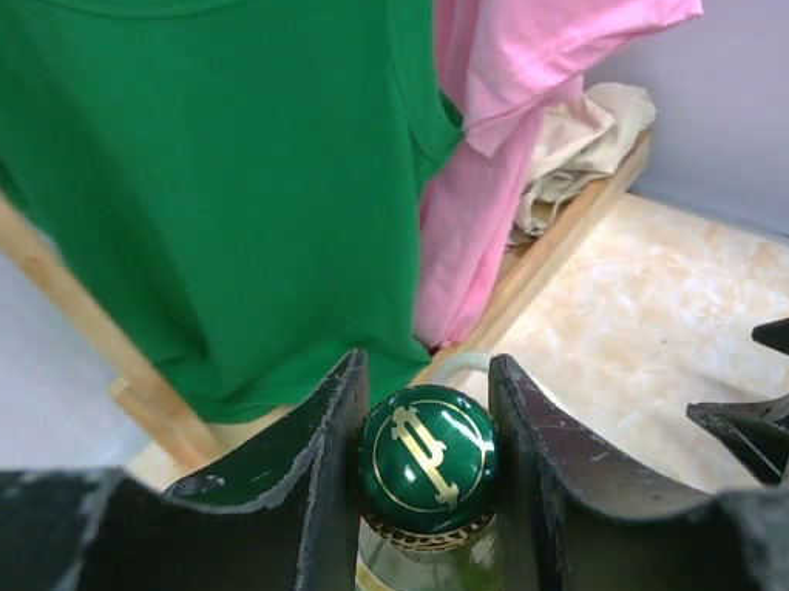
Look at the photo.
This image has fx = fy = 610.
1. Could you tell me the width of the green crown cap at pixel 428,437, in millimetres? Roughly is fine.
23
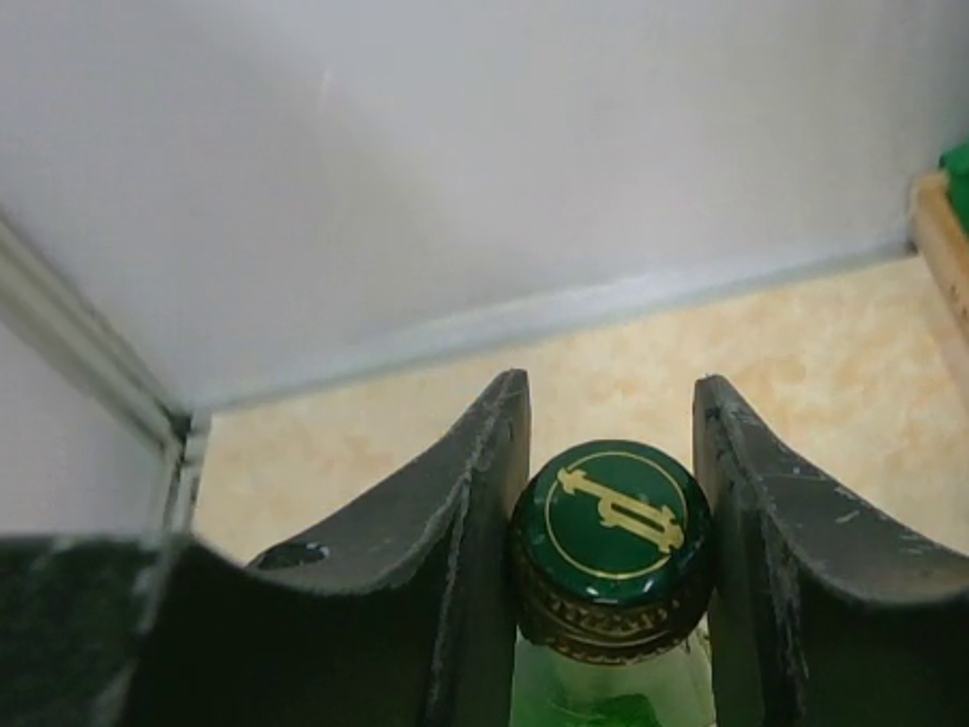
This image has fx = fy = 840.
2. Could you tell me the width of the green Chang cap at pixel 612,547, in millimetres? Roughly is fine.
27
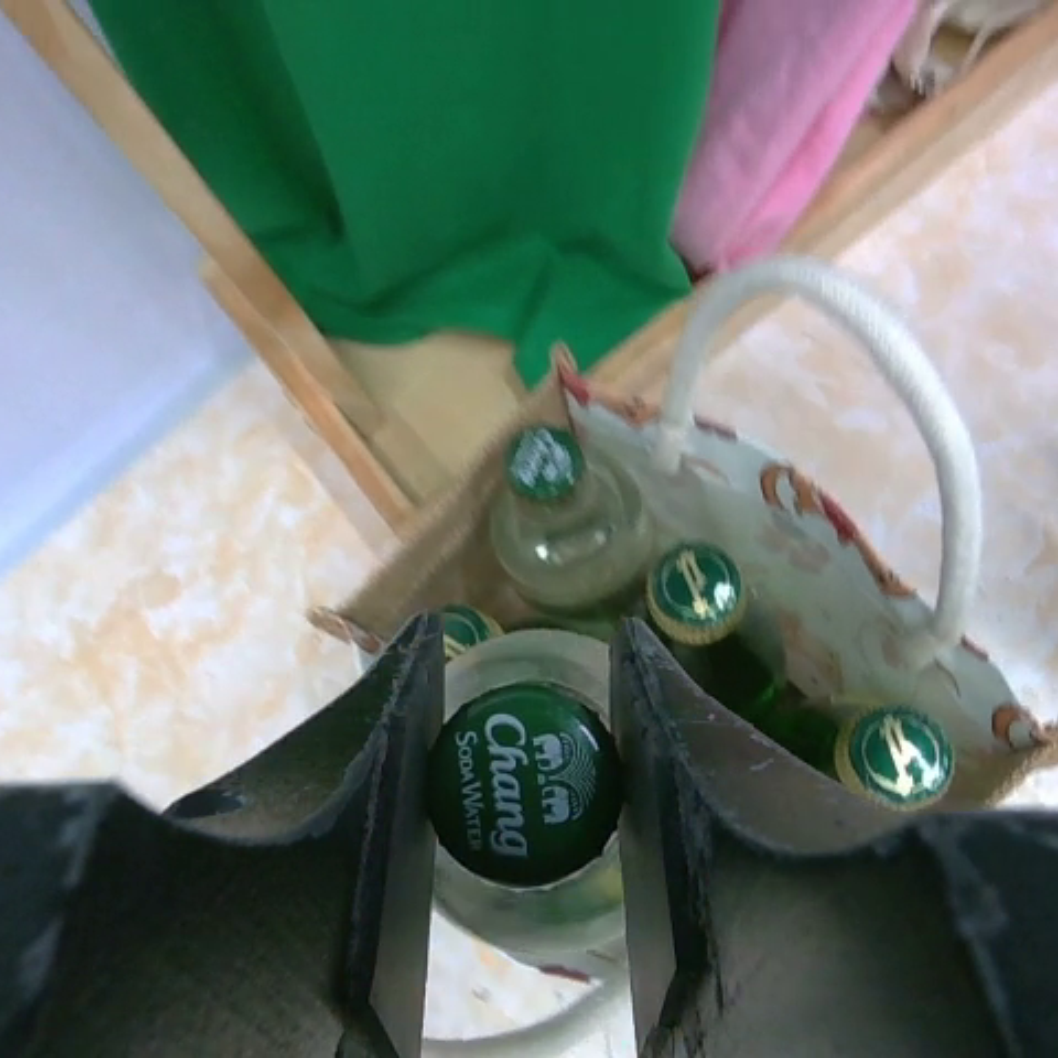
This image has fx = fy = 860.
3. Could you tell me the width of the green bottle at pixel 571,534, in millimetres? Roughly is fine.
63
